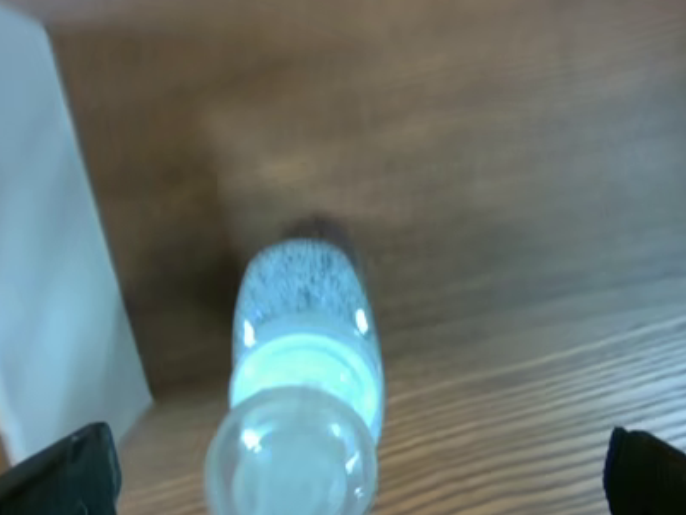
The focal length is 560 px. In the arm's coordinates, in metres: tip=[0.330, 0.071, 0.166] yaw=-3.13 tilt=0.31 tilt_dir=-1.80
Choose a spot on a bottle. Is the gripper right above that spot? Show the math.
Bottle: pixel (291, 455)
Going straight down, the gripper lands at: (350, 275)
Error right in the picture ≈ -0.018 m
Error up in the picture ≈ -0.019 m
Picture right, in the arm's axes = (cos(yaw), sin(yaw)) = (cos(-3.13), sin(-3.13)) = (-1.000, -0.012)
Picture up, in the arm's axes = (-sin(yaw), cos(yaw)) = (0.012, -1.000)
Move = error right × picture right + error up × picture up = -0.018 × (-1.000, -0.012) + (-0.019) × (0.012, -1.000) = (0.018, 0.019) m
Target = tip + move = (0.330, 0.071) + (0.018, 0.019) = (0.348, 0.090) m
Distance to move = √(0.018² + 0.019²) = 0.026 m
Lined up (within 0.02 m)? 0.026 ≥ 0.02, so no
